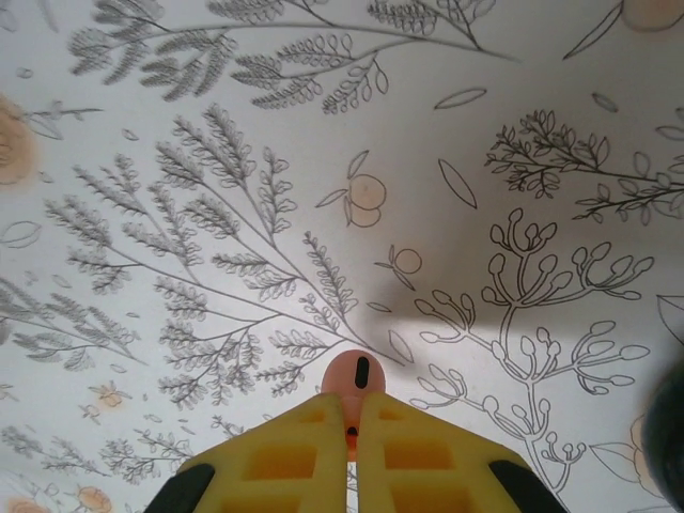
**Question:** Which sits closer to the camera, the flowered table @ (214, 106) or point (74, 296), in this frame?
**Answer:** the flowered table @ (214, 106)

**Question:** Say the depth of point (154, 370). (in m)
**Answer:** around 0.148 m

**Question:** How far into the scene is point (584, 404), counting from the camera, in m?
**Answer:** around 0.108 m

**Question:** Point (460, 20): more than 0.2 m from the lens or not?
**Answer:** no

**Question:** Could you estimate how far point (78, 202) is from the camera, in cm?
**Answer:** around 13.0 cm

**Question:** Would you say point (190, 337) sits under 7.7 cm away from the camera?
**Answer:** no

